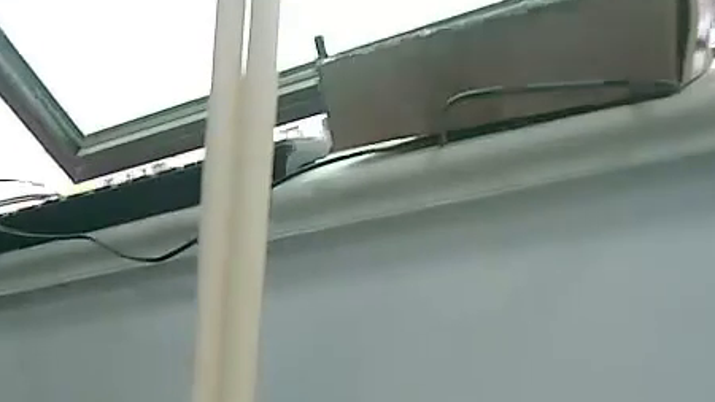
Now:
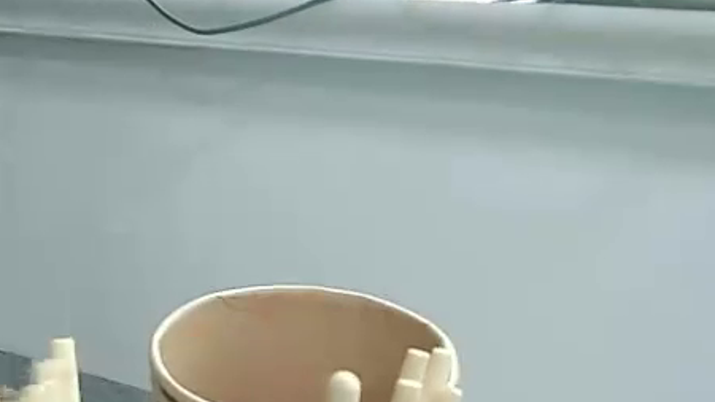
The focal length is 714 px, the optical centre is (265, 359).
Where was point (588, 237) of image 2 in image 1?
[546, 320]
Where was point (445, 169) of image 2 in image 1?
[400, 297]
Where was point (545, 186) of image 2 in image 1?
[491, 288]
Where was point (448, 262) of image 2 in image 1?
[435, 374]
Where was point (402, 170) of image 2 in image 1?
[365, 308]
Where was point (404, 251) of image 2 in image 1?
[393, 375]
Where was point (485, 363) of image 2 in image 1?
out of view
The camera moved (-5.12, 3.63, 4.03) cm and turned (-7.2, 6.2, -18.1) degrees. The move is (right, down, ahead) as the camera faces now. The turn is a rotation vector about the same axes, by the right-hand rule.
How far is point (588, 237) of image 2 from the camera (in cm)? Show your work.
In image 1: (546, 320)
Lens distortion: small
Without the rotation = (546, 320) rotated by (7.2, -6.2, 18.1) degrees = (475, 309)
Disparity in x = 475 - 588 = -113 px
Pixels from centre = 475 - 265 = 210 px
Depth = (focal length * move right - pixels from centre * move ahead) / disparity = (714 * (-5.12) - 210 * 4.03) / (-113) = (-3655.68 - 846.3) / (-113) = -4501.98 / (-113) = 39.8 cm
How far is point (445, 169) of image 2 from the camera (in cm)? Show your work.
In image 1: (400, 297)
Lens distortion: small
Without the rotation = (400, 297) rotated by (7.2, -6.2, 18.1) degrees = (350, 242)
Disparity in x = 350 - 445 = -95 px
Pixels from centre = 350 - 265 = 85 px
Depth = (focal length * move right - pixels from centre * move ahead) / disparity = (714 * (-5.12) - 85 * 4.03) / (-95) = (-3655.68 - 342.55) / (-95) = -3998.23 / (-95) = 42.1 cm
